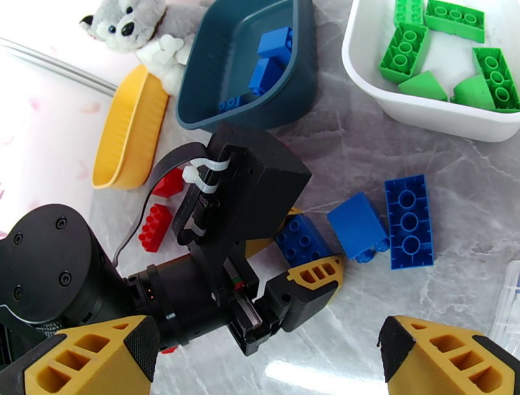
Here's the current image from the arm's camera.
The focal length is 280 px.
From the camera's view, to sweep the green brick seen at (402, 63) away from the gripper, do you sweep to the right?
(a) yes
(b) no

a

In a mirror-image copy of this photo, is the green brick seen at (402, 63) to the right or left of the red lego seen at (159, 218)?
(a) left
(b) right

a

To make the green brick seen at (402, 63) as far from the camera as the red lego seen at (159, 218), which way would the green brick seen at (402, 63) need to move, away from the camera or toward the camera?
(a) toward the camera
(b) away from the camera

b

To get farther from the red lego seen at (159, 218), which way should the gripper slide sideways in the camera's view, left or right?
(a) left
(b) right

b

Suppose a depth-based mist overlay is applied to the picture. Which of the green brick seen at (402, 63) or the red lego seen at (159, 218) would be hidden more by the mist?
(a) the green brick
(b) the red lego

b

